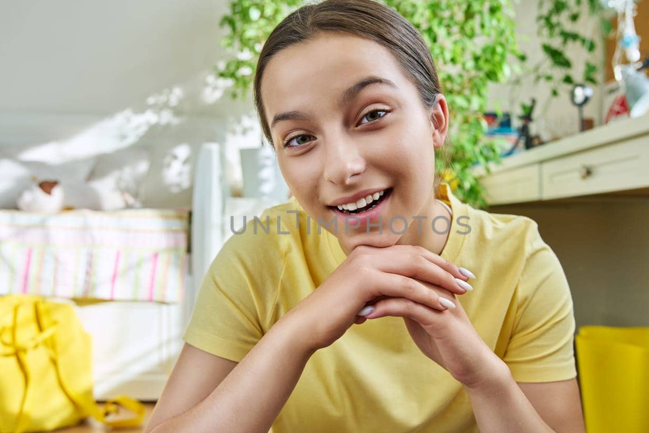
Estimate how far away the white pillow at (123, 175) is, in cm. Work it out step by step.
Edges: (89, 177), (146, 177)
True size ≈ 26.3 cm
Apparent size = 146 - 89 = 57 px
Focal length ≈ 580 px
Depth = focal length · true size / apparent size = 580 · 26.3 / 57 = 267.6 cm
